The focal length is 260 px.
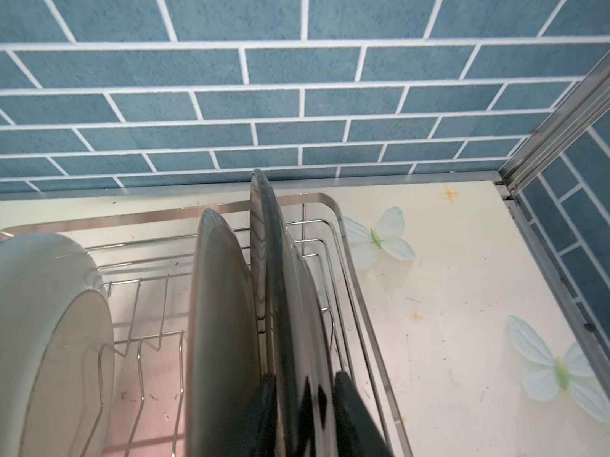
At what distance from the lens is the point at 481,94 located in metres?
0.333

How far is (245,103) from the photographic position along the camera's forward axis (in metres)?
0.313

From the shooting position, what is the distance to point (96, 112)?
30.4 cm

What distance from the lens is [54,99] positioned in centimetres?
28.8

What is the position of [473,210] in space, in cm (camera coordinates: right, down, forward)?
(25.0, -2.5, 38.7)

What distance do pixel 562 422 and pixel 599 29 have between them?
38.7 centimetres

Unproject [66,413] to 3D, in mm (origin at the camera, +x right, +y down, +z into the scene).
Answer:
(-138, 100, 142)

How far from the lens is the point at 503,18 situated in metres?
0.267

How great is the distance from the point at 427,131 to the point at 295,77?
203 millimetres

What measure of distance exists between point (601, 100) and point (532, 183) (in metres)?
0.136

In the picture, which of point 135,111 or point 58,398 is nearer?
point 58,398

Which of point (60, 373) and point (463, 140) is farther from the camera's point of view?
point (463, 140)

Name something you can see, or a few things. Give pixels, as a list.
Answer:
- plain greyish plate [222, 316]
- dark glossy plate [266, 245]

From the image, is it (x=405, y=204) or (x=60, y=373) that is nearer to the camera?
(x=60, y=373)

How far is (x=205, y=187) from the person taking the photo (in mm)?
396

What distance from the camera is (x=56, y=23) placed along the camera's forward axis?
23.6 cm

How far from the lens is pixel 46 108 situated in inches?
11.64

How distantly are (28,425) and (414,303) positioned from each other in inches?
12.90
